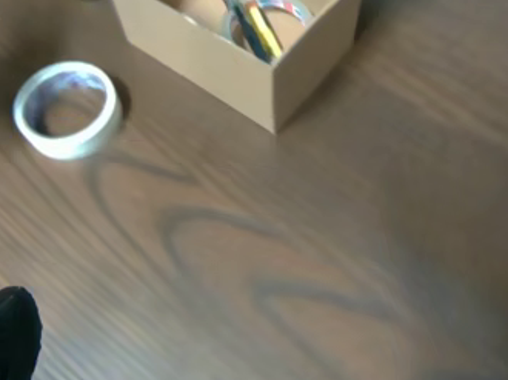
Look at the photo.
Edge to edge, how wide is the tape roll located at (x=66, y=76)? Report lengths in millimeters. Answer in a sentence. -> To fit around the tape roll located at (x=66, y=76), the fingers should spread 91 mm.
